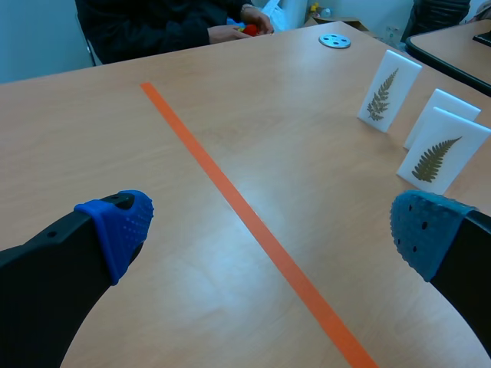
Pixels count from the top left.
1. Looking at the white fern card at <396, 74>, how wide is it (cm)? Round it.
5
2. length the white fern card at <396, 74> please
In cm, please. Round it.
11
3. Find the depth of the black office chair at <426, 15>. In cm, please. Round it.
186
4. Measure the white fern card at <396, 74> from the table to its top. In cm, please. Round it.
11
